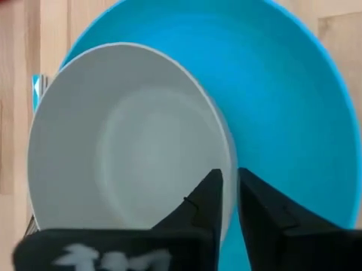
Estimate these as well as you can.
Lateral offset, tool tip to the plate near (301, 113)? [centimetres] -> Right 5.1 centimetres
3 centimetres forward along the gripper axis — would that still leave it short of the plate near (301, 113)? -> Yes
